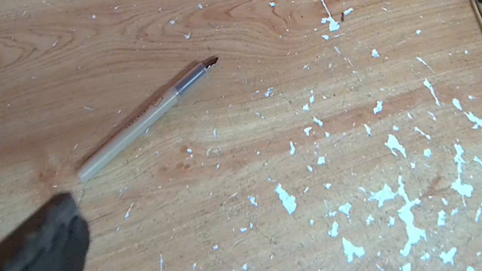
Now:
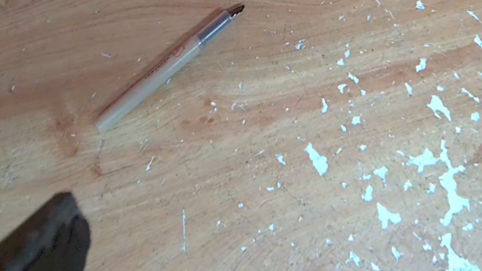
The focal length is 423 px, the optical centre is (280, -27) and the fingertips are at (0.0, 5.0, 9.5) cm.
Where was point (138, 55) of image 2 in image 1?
[119, 107]
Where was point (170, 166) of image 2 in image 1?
[148, 212]
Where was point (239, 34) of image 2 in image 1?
[213, 85]
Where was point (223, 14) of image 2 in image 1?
[198, 66]
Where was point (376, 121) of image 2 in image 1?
[339, 160]
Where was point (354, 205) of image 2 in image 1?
[321, 241]
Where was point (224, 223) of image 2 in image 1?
[200, 265]
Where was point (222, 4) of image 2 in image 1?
[197, 57]
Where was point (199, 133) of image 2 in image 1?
[176, 178]
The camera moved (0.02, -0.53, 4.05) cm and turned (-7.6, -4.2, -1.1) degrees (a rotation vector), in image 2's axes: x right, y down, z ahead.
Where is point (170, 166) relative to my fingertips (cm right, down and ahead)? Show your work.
Match in image 1: (148, 212)
Lens distortion: small, but non-square pixels can throw off triangulation
Estimated depth: about 27.4 cm
Right of the camera: about -7.2 cm
Down from the camera: about 11.7 cm
Offset = (right, down, depth) - fingertips = (-7.2, 11.7, 27.4) - (0.0, 5.0, 9.5) = (-7.2, 6.7, 17.9) cm
Between the fingers? no
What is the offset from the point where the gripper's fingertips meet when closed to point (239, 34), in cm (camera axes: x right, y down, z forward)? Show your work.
Match in image 1: (213, 85)
Lens distortion: small, but non-square pixels can throw off triangulation
Estimated depth: about 31.0 cm
Right of the camera: about -3.1 cm
Down from the camera: about 4.2 cm
Offset = (right, down, depth) - fingertips = (-3.1, 4.2, 31.0) - (0.0, 5.0, 9.5) = (-3.1, -0.8, 21.5) cm
Between the fingers? no
